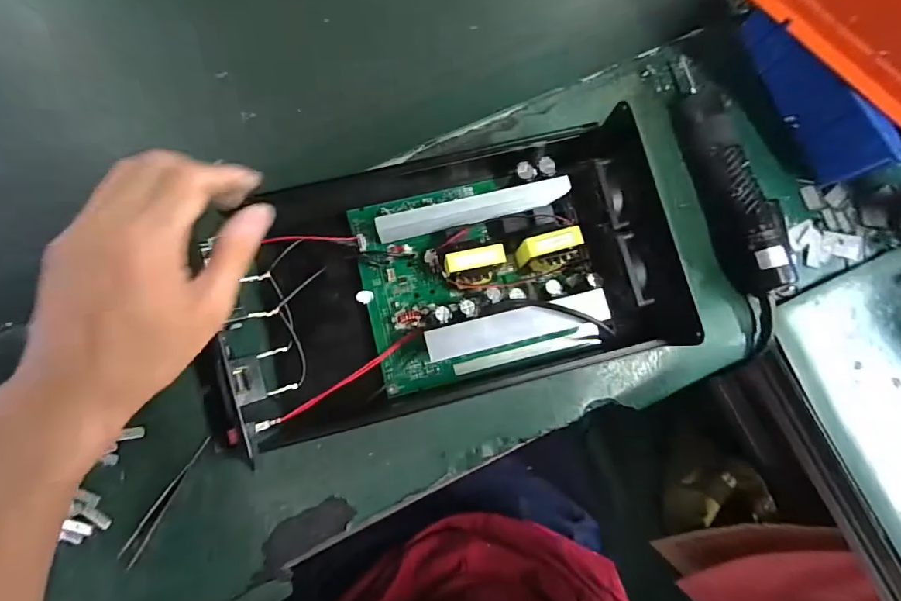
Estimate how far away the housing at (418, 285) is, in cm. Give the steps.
Edges: (202, 361), (672, 234)
Physical span across the line of sight: about 38.5 cm
Apparent span = sqrt((672 - 202)^2 + (361 - 234)^2) = 487 px
Focal length: about 440 px
Distance from the camera = focal length * physical span / apparent span = 440 * 38.5 / 487 = 34.8 cm
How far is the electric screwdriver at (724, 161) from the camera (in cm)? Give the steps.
Edges: (682, 55), (764, 296)
Physical span across the line of sight: about 23.8 cm
Apparent span = sqrt((764 - 682)^2 + (296 - 55)^2) = 255 px
Distance from the camera = focal length * physical span / apparent span = 440 * 23.8 / 255 = 41.1 cm
